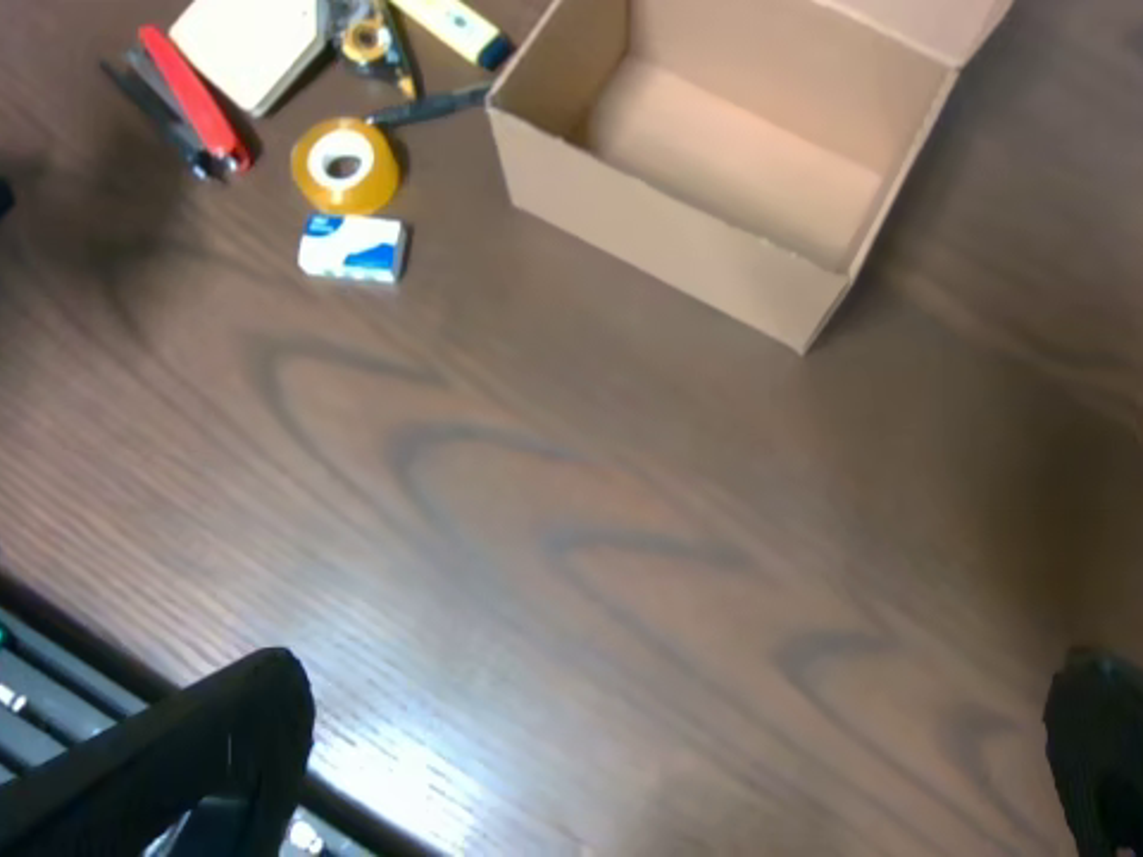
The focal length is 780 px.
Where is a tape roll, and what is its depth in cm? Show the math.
Position in the image: (344, 155)
Edges: (291, 165), (396, 165)
Apparent span = 396 - 291 = 105 px
Actual span: about 5.7 cm
Distance = focal length * actual span / apparent span = 780 * 5.7 / 105 = 42.3 cm
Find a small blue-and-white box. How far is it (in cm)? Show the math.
Position in the image: (353, 246)
Edges: (301, 243), (403, 252)
Apparent span = sqrt((403 - 301)^2 + (252 - 243)^2) = 102 px
Actual span: about 5.7 cm
Distance = focal length * actual span / apparent span = 780 * 5.7 / 102 = 43.6 cm
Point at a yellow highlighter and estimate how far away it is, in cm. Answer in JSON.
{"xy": [470, 46], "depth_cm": 46.4}
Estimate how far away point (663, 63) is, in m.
0.477
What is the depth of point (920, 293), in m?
0.456
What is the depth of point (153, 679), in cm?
38.2
